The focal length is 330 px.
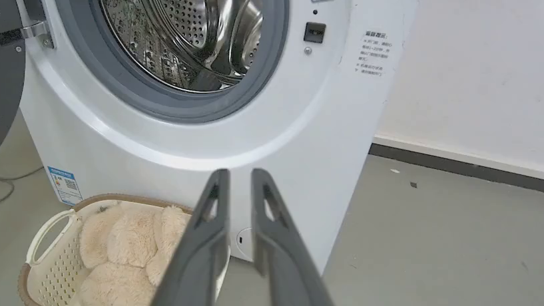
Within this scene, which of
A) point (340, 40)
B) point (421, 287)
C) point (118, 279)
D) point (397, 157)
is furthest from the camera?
point (397, 157)

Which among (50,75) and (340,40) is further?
(50,75)

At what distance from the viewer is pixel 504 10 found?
0.731 m

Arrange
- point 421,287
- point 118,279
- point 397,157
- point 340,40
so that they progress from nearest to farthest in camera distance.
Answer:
point 340,40
point 118,279
point 421,287
point 397,157

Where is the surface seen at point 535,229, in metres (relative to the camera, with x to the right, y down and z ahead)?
(0.656, 0.193, 0.870)

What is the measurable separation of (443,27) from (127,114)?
0.706m

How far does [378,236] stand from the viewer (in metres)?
0.795

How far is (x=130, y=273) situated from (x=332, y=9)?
474 mm

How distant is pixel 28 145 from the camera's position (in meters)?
0.918

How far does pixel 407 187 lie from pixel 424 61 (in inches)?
13.24

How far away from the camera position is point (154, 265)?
1.642ft

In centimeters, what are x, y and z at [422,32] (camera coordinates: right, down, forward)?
(34.2, -27.5, 79.3)

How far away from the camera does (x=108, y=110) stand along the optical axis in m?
0.533

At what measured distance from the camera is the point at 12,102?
448 millimetres

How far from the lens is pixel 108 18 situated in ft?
1.703

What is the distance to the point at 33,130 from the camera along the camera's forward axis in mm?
582

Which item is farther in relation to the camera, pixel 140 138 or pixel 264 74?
pixel 140 138

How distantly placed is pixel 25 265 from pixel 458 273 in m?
0.830

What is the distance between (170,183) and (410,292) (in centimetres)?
52.7

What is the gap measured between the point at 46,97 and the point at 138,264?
33.0 centimetres

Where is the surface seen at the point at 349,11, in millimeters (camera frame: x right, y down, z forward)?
(81, -150, 360)

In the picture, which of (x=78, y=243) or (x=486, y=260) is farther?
(x=486, y=260)

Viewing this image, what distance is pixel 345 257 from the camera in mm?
735
